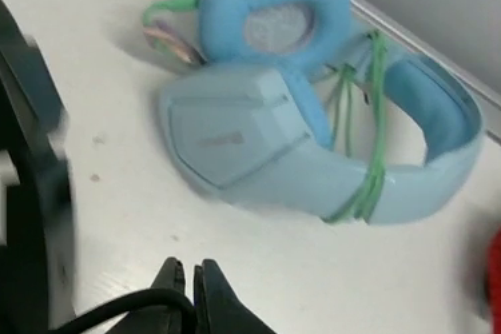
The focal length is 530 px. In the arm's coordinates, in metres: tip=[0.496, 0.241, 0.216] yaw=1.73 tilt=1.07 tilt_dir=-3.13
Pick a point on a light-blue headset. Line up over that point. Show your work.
Light-blue headset: pixel (249, 134)
Going straight down, the gripper lands at: (110, 284)
Error right in the picture: about 0.069 m
Error up in the picture: about 0.082 m
Picture right, in the arm's axes = (cos(yaw), sin(yaw)) = (cos(1.73), sin(1.73)) = (-0.159, 0.987)
Picture up, in the arm's axes = (-sin(yaw), cos(yaw)) = (-0.987, -0.159)
Move = error right * picture right + error up * picture up = 0.069 * (-0.159, 0.987) + 0.082 * (-0.987, -0.159) = (-0.092, 0.055) m
New position = tip + move = (0.496, 0.241) + (-0.092, 0.055) = (0.404, 0.296) m
Length of the move = sqrt((-0.092)^2 + 0.055^2) = 0.107 m
Already lined up (within 0.02 m)? 0.107 >= 0.02, so no
